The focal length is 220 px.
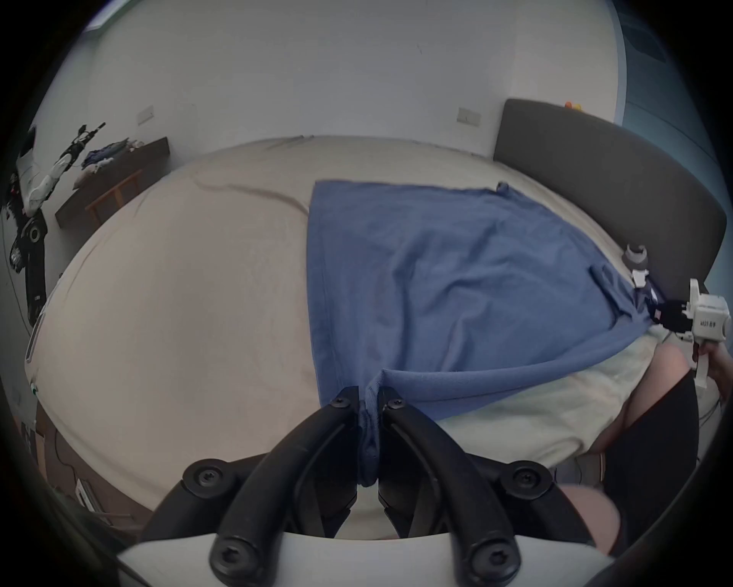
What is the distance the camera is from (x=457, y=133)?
1076 mm

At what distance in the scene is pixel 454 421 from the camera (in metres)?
0.135

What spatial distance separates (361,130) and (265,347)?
134.8 cm

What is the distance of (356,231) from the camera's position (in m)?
0.269

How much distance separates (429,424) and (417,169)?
631 mm

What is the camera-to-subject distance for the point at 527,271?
24.0 cm

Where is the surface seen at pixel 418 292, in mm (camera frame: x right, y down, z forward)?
(51, -2, 208)

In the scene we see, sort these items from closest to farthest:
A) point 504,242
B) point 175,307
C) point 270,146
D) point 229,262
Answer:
point 175,307
point 229,262
point 504,242
point 270,146

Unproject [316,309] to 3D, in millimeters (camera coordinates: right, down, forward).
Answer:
(-44, 13, 184)

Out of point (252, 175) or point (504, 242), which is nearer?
point (504, 242)

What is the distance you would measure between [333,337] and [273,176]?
46.1 centimetres

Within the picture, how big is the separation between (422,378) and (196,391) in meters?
0.167

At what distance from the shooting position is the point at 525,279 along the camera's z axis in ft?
0.754

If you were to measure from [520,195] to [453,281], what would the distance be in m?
0.455

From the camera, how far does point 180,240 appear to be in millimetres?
249

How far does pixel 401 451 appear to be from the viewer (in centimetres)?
6.6

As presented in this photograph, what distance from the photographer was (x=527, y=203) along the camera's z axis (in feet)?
1.354

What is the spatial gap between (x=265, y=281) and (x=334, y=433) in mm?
171

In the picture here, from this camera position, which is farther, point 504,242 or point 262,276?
point 504,242

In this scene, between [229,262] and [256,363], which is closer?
[256,363]

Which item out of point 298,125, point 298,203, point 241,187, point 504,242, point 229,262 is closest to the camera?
point 229,262

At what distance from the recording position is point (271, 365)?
0.477ft

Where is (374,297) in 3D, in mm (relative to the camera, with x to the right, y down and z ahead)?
(7, 2, 199)
